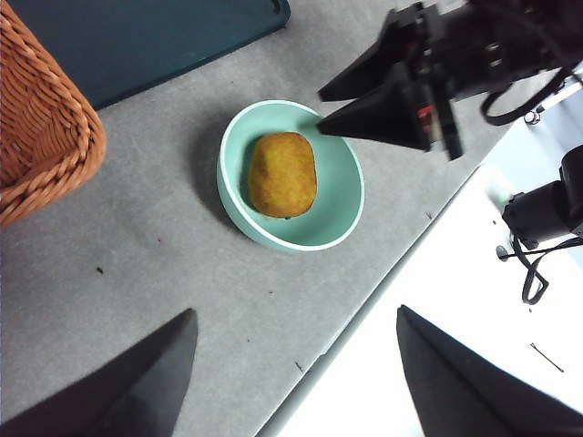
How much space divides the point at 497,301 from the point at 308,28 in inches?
14.02

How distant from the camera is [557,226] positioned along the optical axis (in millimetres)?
443

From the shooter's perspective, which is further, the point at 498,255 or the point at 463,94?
the point at 498,255

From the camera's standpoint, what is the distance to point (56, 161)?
0.228 meters

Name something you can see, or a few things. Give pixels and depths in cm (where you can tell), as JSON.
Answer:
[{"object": "flat black tray", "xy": [138, 37], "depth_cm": 33.8}, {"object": "teal bowl", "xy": [234, 195]}, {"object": "wicker basket", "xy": [36, 119], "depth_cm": 25.0}, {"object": "golden oval fruit", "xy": [283, 174], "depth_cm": 31.6}]

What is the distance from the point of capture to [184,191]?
0.318 meters

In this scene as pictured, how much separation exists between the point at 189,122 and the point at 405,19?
18.1 cm

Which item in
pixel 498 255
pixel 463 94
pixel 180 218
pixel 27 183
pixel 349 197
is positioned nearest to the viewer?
pixel 27 183

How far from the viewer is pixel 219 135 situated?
35.0 centimetres

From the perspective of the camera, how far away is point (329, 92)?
1.209 ft

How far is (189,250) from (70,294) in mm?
80

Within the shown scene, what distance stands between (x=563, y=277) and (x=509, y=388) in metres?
0.528

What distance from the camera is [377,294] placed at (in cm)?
37.5

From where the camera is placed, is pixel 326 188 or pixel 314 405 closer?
pixel 314 405

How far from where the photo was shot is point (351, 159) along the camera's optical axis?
1.117 ft

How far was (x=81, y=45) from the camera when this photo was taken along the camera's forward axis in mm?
312

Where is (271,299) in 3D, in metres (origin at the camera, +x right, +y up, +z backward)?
(-0.021, -0.064, -0.324)

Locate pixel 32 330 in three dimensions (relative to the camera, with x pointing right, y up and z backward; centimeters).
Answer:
(-15.6, -6.5, -24.4)
